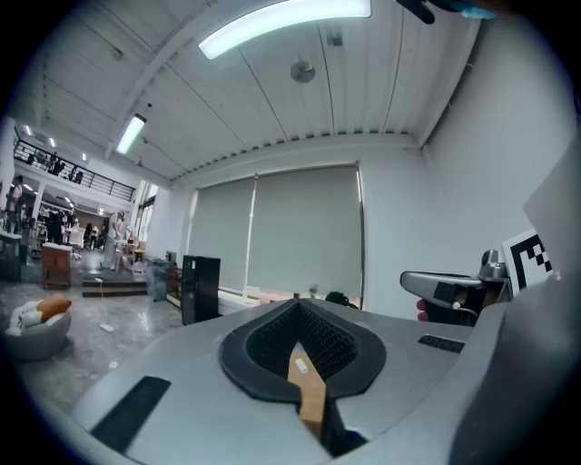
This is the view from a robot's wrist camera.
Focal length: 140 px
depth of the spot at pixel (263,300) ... 189.4cm
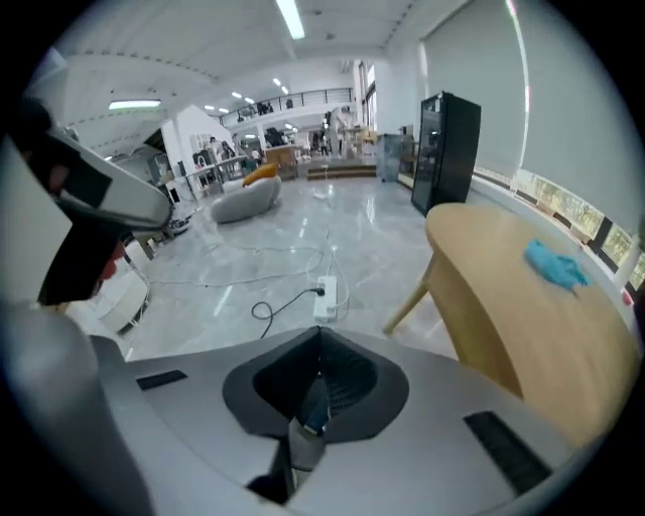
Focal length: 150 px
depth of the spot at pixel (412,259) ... 79.6cm
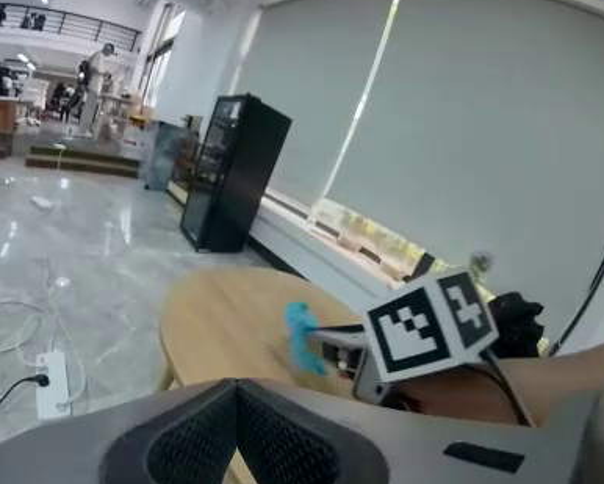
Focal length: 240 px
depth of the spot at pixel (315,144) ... 185.1cm
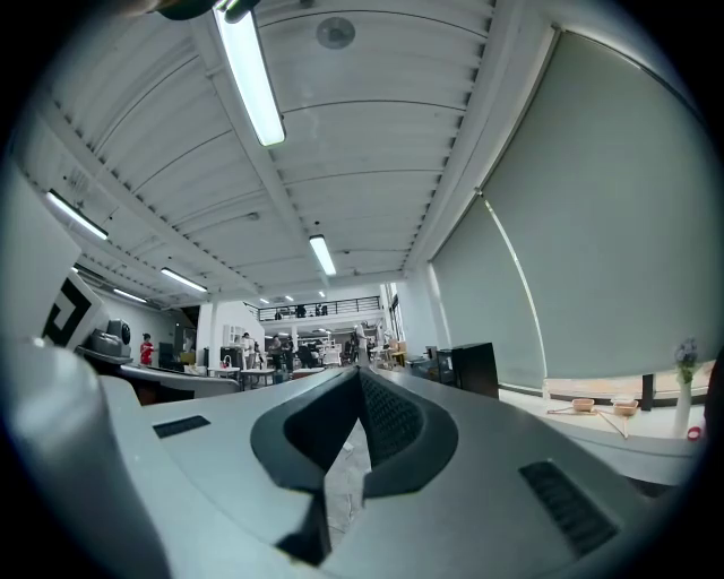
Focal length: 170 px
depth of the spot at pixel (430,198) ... 202.1cm
